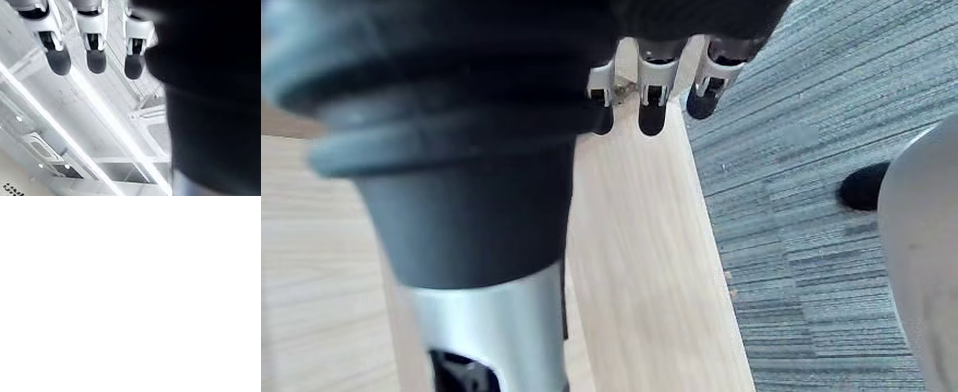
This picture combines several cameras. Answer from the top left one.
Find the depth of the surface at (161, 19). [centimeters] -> 4.7 cm.
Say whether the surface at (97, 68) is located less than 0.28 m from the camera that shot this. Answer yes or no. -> Yes.
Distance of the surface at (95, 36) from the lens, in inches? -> 5.8 in.
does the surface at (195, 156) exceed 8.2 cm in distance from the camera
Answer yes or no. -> No.
